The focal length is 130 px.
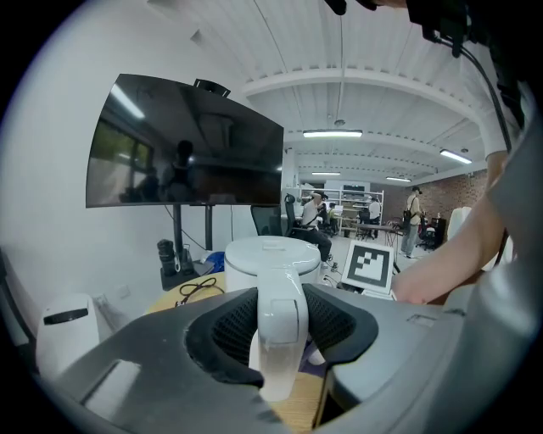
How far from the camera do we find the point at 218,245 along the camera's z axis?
1.44m

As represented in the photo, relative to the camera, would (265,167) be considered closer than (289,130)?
Yes

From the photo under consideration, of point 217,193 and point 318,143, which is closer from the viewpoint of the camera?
point 217,193

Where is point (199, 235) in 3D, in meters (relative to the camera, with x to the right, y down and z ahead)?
(-0.749, 0.162, 1.168)

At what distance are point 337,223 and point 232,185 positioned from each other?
4.00 metres

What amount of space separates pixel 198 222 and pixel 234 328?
4.262 ft

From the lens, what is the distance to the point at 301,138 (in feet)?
9.48

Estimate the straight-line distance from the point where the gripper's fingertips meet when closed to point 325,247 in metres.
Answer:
1.98

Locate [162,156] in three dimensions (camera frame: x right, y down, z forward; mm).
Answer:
(-545, -305, 467)

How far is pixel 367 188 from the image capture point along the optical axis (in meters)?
3.99

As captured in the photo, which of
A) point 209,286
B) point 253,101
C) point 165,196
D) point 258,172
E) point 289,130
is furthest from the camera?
point 289,130

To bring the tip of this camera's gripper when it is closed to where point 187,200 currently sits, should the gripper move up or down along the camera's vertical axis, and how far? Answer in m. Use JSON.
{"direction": "up", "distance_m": 0.152}

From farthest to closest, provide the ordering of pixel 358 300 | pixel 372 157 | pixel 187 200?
pixel 372 157 → pixel 187 200 → pixel 358 300

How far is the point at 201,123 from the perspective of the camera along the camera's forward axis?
55.7 cm

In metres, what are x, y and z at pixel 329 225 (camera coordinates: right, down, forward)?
(1.794, 0.198, 4.004)

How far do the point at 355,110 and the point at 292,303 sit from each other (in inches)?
120.41

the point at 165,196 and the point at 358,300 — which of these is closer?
the point at 358,300

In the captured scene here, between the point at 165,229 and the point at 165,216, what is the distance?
0.10 m

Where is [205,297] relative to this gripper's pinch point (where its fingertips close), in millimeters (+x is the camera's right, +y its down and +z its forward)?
(-224, 192, 226)

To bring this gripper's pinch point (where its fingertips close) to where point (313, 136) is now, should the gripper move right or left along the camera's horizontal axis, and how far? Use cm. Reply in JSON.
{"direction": "right", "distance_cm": 78.5}

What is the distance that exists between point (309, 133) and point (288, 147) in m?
1.71

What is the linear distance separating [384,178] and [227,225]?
5393 millimetres

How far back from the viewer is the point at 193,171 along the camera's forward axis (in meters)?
0.59

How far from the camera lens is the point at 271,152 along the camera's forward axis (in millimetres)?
931

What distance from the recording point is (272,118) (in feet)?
7.62

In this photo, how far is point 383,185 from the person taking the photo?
384.9 cm

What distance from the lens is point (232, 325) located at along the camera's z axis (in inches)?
2.40
